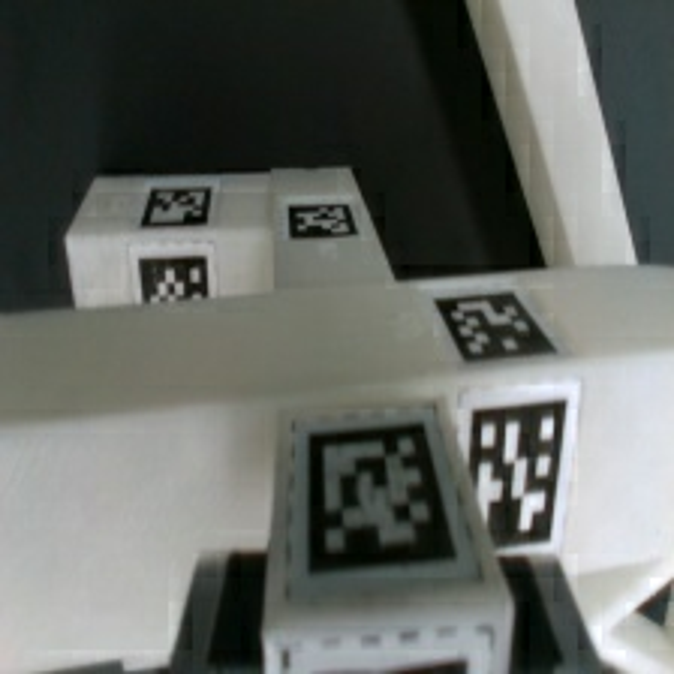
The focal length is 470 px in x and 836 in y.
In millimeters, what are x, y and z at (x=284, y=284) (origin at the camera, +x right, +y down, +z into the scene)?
(-15, -7, 126)

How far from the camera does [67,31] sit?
0.158 metres

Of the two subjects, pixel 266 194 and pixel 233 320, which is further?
pixel 266 194

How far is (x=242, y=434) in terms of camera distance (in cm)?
9.2

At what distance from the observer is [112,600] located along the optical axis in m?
0.097

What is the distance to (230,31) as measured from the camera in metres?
0.166

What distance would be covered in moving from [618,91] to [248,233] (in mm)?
153

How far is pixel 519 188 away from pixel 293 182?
0.093 meters

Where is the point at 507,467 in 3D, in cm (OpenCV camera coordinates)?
(3.6, 1.7, 10.4)

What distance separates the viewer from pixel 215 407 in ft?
0.298

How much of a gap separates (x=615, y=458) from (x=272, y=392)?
0.077m

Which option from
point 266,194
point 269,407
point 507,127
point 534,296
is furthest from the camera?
point 507,127

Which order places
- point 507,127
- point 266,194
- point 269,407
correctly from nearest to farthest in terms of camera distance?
point 269,407
point 266,194
point 507,127

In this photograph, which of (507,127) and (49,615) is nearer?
(49,615)

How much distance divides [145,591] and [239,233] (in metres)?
0.063

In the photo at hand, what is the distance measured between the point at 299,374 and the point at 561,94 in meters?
0.112

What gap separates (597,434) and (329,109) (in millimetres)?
111

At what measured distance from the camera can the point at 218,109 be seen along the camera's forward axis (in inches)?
6.72

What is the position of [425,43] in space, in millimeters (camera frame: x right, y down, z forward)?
(31, -60, 177)

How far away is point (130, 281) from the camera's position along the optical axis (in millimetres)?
134

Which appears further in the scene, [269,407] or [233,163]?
[233,163]

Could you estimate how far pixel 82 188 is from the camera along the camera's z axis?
0.556ft

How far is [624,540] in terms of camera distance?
0.113 m
